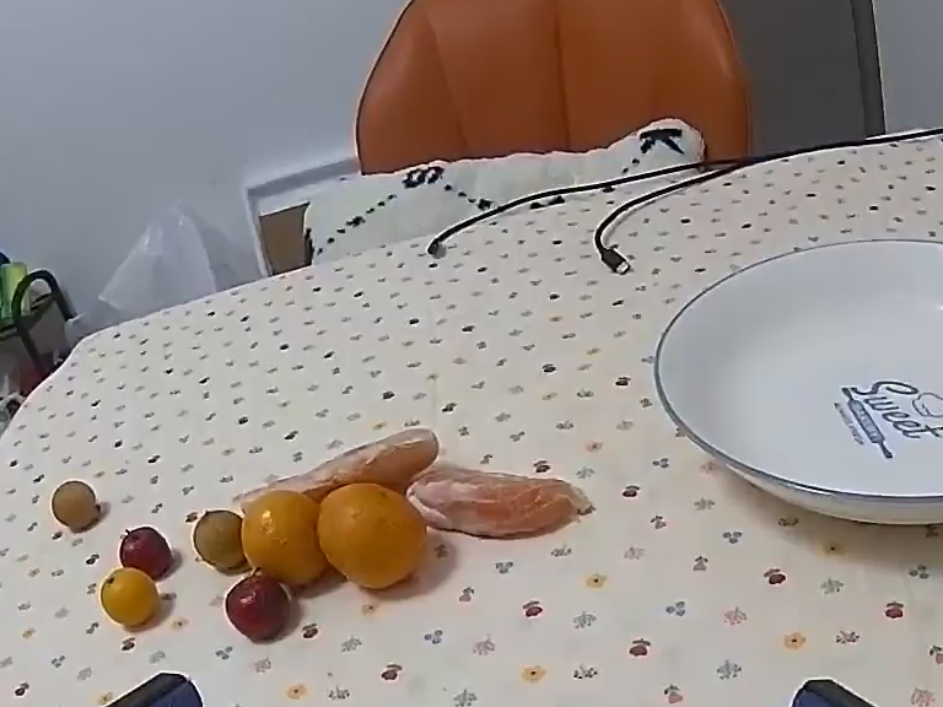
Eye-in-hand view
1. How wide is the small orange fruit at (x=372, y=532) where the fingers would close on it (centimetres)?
4.2 cm
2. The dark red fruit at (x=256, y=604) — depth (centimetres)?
35.0 cm
